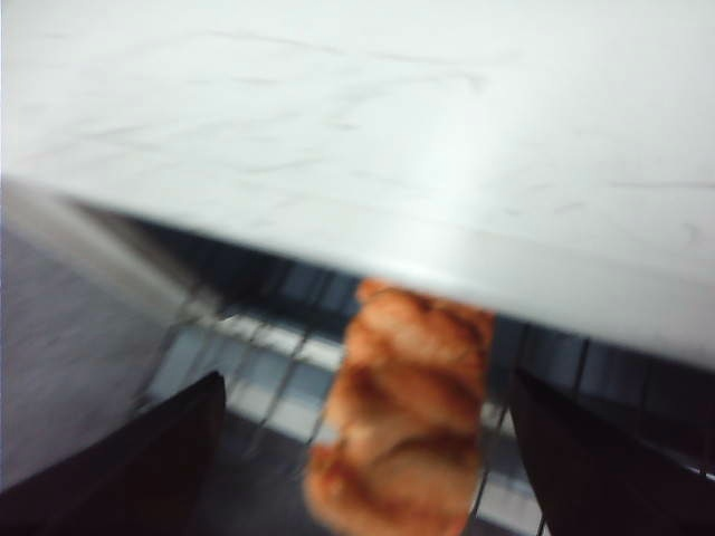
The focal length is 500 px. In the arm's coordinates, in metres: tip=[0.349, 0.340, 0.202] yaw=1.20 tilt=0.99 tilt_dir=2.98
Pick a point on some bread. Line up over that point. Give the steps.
Bread: at (407, 407)
Spot straight below the gripper: (409, 435)
Offset right in the picture ≈ 0.000 m
Offset up in the picture ≈ 0.009 m
Picture right, in the arm's axes = (cos(yaw), sin(yaw)) = (cos(1.20), sin(1.20)) = (0.362, 0.932)
Picture up, in the arm's axes = (-sin(yaw), cos(yaw)) = (-0.932, 0.362)
Move = offset right * picture right + offset up * picture up = 0.000 * (0.362, 0.932) + 0.009 * (-0.932, 0.362) = (-0.008, 0.003) m
Goal = tip + move = (0.349, 0.340) + (-0.008, 0.003) = (0.341, 0.343) m
Length of the move = sqrt((-0.008)^2 + 0.003^2) = 0.009 m
Lined up before moving (within 0.02 m)? 0.009 < 0.02, so yes
